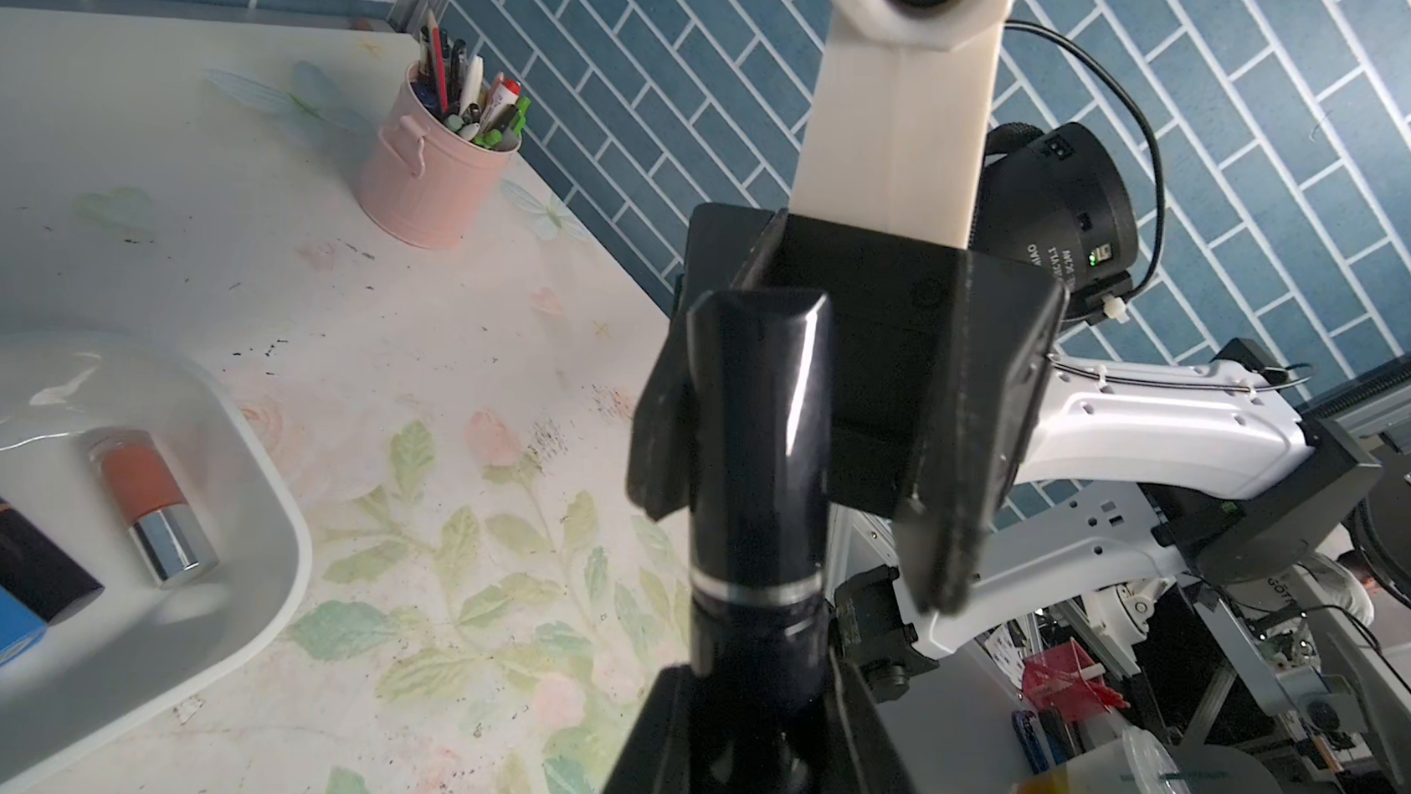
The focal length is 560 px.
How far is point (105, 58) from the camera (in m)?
0.39
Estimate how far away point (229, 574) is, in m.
0.29
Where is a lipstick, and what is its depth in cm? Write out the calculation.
Pixel: (171, 541)
Endpoints: (113, 432), (193, 580)
Size in the image = sqrt((193 - 113)^2 + (580 - 432)^2) = 168 px
Physical size ≈ 8.3 cm
Distance = focal length * physical size / size in the image = 560 * 8.3 / 168 = 27.7 cm
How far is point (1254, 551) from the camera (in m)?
0.34
